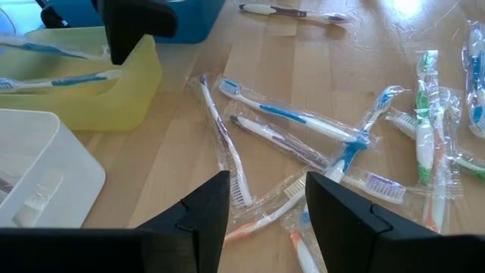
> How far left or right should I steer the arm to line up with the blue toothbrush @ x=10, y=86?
For the fingers to line up with the blue toothbrush @ x=10, y=86, the hand should shift 10.9 in to the left.
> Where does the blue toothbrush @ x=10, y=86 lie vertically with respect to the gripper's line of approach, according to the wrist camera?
In the gripper frame, the blue toothbrush @ x=10, y=86's up/down displacement from the approach line is 0.7 in up.
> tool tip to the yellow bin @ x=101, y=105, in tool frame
Getting the fingertips onto the yellow bin @ x=101, y=105 requires moving 6.2 in to the left, 0.1 in up and 5.9 in forward.
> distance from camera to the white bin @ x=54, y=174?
The white bin @ x=54, y=174 is at a depth of 7.6 in.
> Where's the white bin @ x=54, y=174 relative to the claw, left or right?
To center on the white bin @ x=54, y=174, the arm must translate left.
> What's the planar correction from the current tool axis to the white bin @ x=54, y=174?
In the end effector's frame, pointing the fingers straight at the white bin @ x=54, y=174 calls for a shift of 6.4 in to the left and 1.5 in down.
